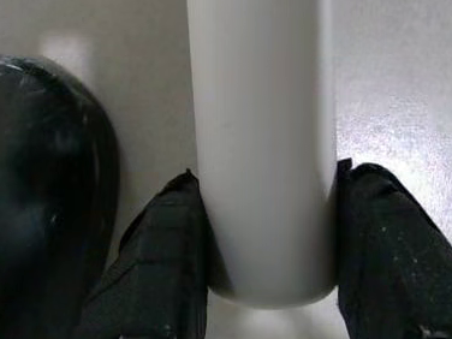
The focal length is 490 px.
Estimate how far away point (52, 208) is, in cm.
13.7
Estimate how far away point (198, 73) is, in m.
0.083
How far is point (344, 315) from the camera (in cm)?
8.4
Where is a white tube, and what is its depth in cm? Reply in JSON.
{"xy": [257, 69], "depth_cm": 7.7}
